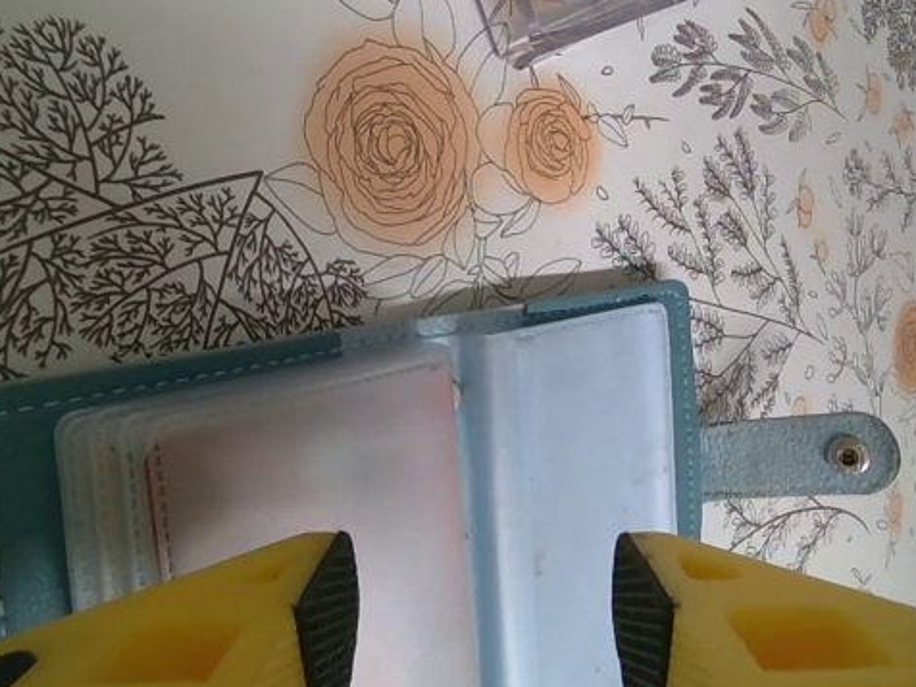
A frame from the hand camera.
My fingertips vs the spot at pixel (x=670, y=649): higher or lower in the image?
Higher

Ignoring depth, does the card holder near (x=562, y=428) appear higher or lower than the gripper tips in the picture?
Higher

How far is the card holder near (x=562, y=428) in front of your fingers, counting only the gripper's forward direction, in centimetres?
6.0 cm

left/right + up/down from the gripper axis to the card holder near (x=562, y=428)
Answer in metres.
Right: 0.017 m / down: 0.023 m

